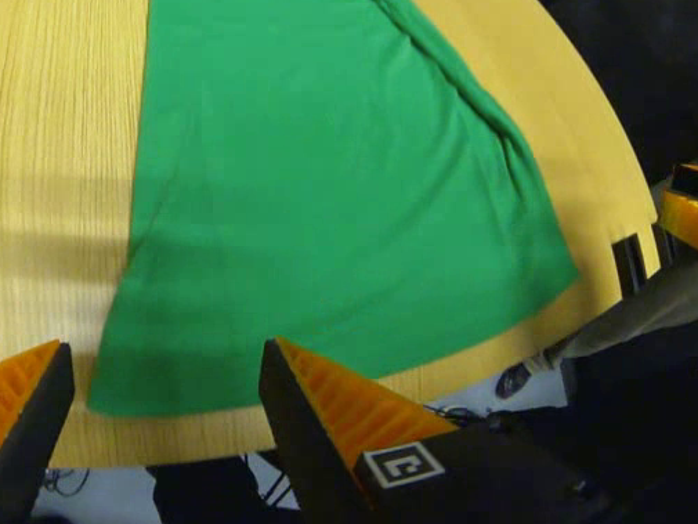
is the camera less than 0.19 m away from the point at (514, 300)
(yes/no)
No
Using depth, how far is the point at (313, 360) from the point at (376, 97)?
0.234 m
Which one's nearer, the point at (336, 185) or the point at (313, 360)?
The point at (313, 360)
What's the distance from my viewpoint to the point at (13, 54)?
0.182 m
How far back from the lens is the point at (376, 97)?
0.303 m
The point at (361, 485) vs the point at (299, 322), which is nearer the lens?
The point at (361, 485)
